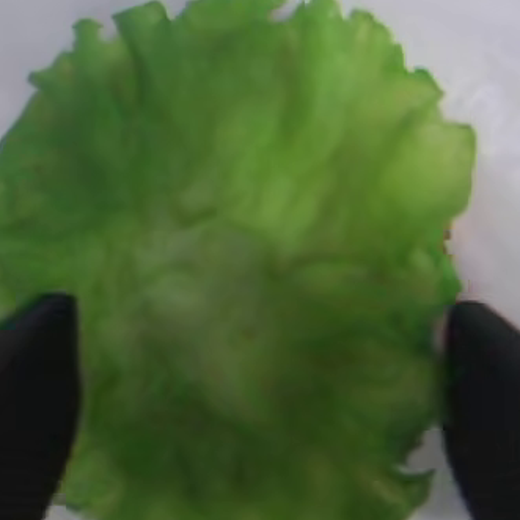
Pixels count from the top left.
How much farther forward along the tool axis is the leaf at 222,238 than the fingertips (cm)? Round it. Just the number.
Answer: 3
